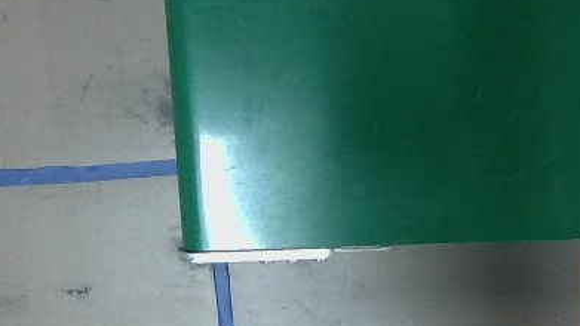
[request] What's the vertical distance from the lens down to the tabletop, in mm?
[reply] The lens's height over the tabletop is 425 mm.
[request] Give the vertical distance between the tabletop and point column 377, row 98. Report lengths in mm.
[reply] Point column 377, row 98 is 67 mm above the tabletop.
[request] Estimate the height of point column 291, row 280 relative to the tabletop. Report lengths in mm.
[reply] Relative to the tabletop, the height of point column 291, row 280 is 0 mm.
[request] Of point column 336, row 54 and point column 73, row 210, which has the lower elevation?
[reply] The one that's lower is point column 73, row 210.
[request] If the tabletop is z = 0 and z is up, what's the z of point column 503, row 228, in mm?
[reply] Relative to the tabletop, the height of point column 503, row 228 is 71 mm.
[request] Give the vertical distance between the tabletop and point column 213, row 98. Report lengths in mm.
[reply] Relative to the tabletop, the height of point column 213, row 98 is 68 mm.
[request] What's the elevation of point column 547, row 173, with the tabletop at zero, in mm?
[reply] Relative to the tabletop, the height of point column 547, row 173 is 69 mm.
